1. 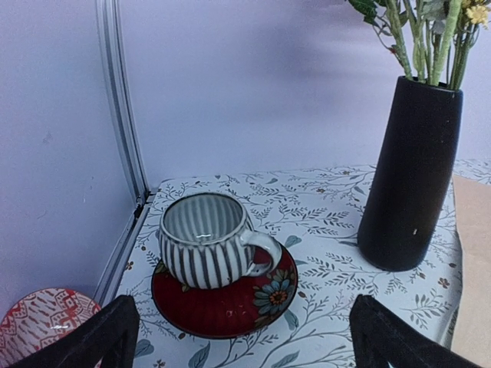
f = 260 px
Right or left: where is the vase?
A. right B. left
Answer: A
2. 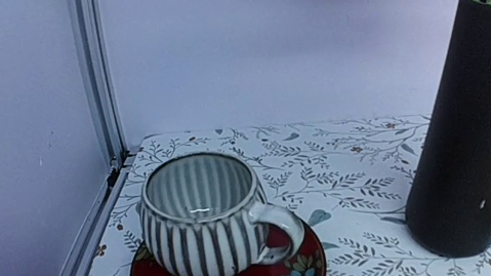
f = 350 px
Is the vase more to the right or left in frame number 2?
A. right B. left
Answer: A
